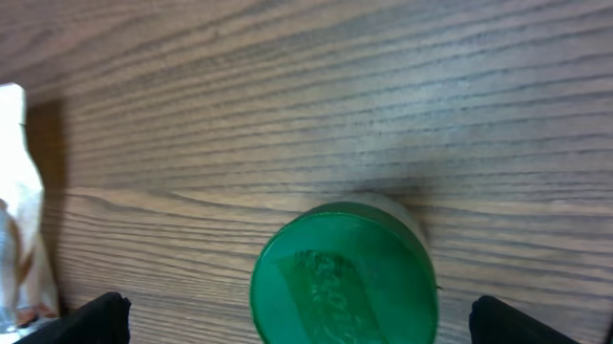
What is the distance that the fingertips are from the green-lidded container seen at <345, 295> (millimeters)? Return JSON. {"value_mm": 23}
